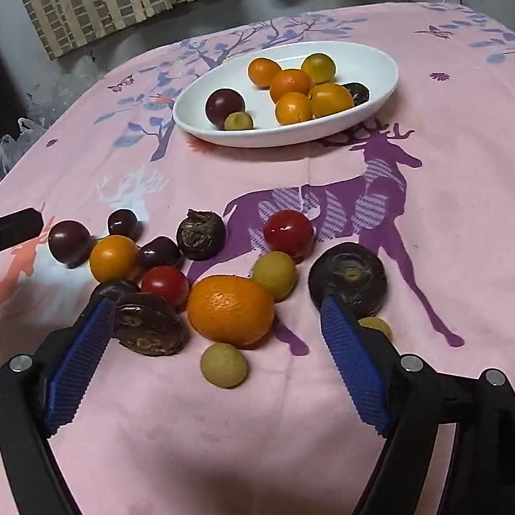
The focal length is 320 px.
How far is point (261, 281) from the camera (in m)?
0.175
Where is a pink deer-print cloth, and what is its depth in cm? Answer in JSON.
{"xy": [491, 183], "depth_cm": 17.2}
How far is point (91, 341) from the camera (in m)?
0.091
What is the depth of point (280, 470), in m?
0.109
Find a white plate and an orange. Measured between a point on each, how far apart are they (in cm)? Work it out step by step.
White plate: pixel (366, 65), depth ≈ 32.6 cm
Orange: pixel (229, 309), depth ≈ 14.6 cm
Gap across the image ≈ 27.8 cm
Depth gap = 32.6 - 14.6 = 18.0 cm
Distance = √(gap across the image² + depth gap²) = √(27.8² + 18.0²) = 33.1 cm
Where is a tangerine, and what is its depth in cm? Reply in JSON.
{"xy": [293, 107], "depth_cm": 26.5}
